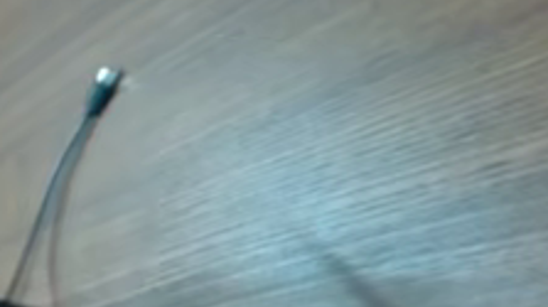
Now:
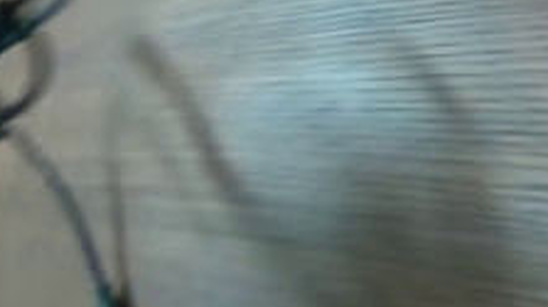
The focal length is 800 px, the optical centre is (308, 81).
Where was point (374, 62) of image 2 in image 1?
[350, 124]
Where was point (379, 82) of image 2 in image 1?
[358, 137]
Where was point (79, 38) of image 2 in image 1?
[98, 183]
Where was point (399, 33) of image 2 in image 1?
[363, 97]
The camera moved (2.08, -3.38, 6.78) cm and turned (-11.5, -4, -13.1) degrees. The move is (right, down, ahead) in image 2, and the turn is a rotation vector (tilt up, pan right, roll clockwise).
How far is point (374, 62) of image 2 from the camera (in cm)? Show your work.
Match in image 1: (350, 124)
Lens distortion: small
With the camera's turn undone = (350, 124) rotated by (11.5, 4, 13.1) degrees = (414, -21)
Shift in y = -21 − 62 = -83 px
Pixels from centre = -21 − 81 = -102 px
Depth = (focal length × move down − pixels from centre × move ahead) ÷ shift = (800 × (-3.38) − (-102) × 6.78) ÷ (-83) = (-2704 − (-691.56)) ÷ (-83) = -2012.44 ÷ (-83) = 24.2 cm
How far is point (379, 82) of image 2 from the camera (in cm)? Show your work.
Match in image 1: (358, 137)
Lens distortion: small
With the camera's turn undone = (358, 137) rotated by (11.5, 4, 13.1) degrees = (419, -7)
Shift in y = -7 − 82 = -89 px
Pixels from centre = -7 − 81 = -88 px
Depth = (focal length × move down − pixels from centre × move ahead) ÷ shift = (800 × (-3.38) − (-88) × 6.78) ÷ (-89) = (-2704 − (-596.64)) ÷ (-89) = -2107.36 ÷ (-89) = 23.7 cm
